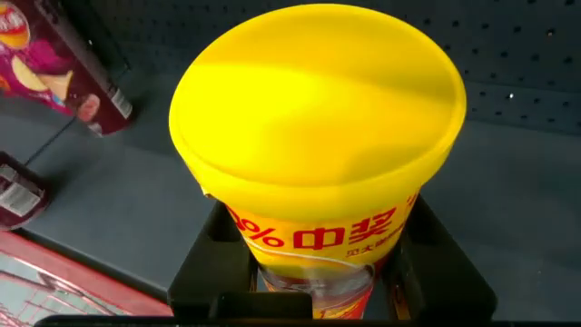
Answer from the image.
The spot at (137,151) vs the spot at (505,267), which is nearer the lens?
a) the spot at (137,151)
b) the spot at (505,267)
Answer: b) the spot at (505,267)
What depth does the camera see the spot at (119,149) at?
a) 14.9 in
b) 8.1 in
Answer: a) 14.9 in
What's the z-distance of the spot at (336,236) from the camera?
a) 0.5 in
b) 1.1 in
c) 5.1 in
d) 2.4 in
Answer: d) 2.4 in
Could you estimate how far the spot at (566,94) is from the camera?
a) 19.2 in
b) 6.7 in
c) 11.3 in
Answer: c) 11.3 in
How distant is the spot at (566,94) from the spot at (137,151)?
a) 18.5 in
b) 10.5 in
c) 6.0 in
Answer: a) 18.5 in
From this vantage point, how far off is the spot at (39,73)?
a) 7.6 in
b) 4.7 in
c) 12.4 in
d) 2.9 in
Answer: c) 12.4 in
